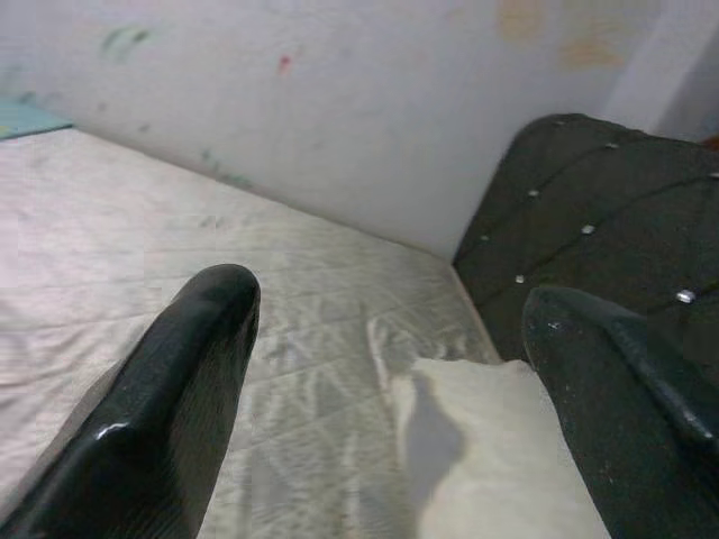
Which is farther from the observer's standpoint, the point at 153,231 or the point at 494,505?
the point at 153,231

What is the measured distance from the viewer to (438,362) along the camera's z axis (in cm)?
76.2

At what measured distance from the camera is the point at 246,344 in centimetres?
9.2

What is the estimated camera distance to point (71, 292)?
728 mm

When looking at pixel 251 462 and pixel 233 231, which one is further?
pixel 233 231

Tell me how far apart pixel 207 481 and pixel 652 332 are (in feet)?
0.25

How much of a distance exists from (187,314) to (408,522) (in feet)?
2.06

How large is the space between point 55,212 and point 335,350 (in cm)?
62.6

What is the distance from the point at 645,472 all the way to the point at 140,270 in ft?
2.99

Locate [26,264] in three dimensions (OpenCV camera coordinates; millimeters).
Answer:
(-562, -6, 747)

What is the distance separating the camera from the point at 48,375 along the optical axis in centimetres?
58.1

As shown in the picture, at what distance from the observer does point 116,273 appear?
813mm

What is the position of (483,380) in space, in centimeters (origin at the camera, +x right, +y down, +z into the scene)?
(17.6, 17.0, 69.3)

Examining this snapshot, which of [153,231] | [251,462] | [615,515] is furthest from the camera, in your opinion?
[153,231]

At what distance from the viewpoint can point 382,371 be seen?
869 millimetres

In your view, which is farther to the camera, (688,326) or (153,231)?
(153,231)

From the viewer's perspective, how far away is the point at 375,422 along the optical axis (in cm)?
74.1

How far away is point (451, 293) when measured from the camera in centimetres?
131.3

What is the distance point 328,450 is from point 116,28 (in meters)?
1.27

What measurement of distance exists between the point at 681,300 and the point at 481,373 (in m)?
0.32

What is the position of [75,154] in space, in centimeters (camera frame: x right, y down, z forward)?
(-75.4, -29.3, 117.2)

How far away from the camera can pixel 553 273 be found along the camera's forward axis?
994mm

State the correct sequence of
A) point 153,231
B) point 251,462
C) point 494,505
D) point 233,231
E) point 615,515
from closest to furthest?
point 615,515 < point 494,505 < point 251,462 < point 153,231 < point 233,231
